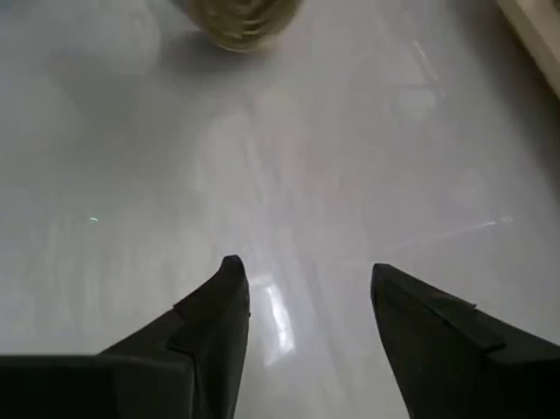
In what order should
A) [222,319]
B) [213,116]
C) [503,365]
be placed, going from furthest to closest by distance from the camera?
1. [213,116]
2. [222,319]
3. [503,365]

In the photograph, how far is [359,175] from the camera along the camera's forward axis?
23.8 cm

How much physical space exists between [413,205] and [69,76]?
0.220 metres

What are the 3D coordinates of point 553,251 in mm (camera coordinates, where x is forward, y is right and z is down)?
(248, 180, 28)

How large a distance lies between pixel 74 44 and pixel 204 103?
0.283 ft

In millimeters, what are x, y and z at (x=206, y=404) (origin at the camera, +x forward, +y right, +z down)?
(66, -13, 34)

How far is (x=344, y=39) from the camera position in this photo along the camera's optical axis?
0.290 m

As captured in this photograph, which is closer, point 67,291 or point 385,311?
point 385,311

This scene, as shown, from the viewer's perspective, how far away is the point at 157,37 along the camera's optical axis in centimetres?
24.8

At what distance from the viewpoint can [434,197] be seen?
9.61 inches

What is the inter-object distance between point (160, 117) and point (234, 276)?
157 millimetres

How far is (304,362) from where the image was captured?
7.16 inches

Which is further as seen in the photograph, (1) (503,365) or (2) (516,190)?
(2) (516,190)

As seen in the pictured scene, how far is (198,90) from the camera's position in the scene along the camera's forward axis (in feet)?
0.779

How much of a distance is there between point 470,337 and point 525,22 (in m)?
0.313

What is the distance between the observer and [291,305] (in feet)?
0.632

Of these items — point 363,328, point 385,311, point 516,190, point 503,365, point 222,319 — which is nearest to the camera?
point 503,365

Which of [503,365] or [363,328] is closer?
[503,365]

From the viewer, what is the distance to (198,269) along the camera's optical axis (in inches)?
7.46

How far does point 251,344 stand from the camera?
18.0cm

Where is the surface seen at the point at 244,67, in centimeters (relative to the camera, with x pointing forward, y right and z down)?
(25.4, -2.3, -9.5)

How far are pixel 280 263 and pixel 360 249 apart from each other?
0.048m

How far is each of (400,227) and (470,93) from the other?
5.68 inches
